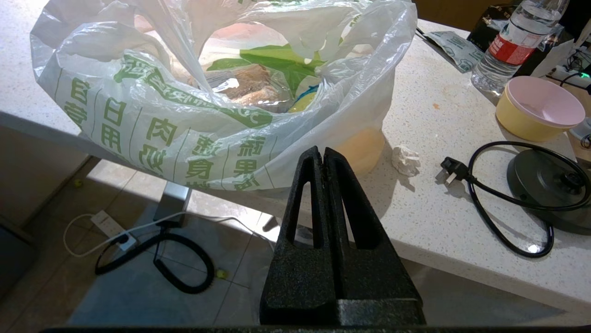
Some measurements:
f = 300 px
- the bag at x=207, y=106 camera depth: 12.7 in.
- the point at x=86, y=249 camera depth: 44.5 in.
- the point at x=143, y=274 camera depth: 42.8 in.
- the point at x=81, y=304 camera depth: 39.5 in.
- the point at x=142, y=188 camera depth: 52.4 in.
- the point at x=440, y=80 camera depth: 23.3 in.
